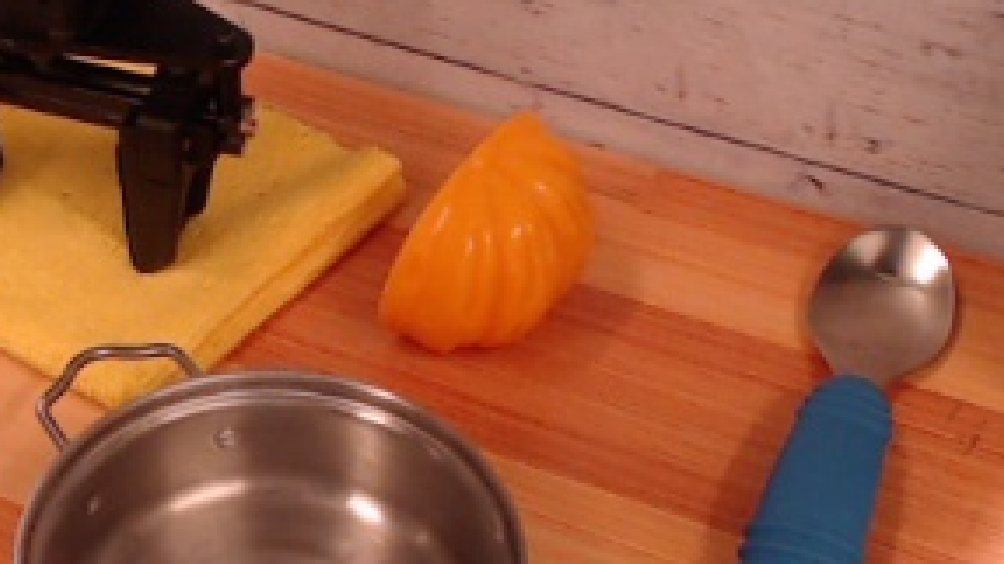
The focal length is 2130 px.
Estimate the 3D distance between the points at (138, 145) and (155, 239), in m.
0.029
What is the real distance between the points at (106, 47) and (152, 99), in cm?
1.7
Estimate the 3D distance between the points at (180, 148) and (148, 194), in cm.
1.6
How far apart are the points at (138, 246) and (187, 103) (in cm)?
4.3
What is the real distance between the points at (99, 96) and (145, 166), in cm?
2.0
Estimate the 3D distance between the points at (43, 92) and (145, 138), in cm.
3.2
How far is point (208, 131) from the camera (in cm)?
48.4
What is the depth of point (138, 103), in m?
0.487
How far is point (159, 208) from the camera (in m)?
0.494
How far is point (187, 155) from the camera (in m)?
0.487
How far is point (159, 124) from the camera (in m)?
0.477
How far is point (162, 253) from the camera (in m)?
0.506
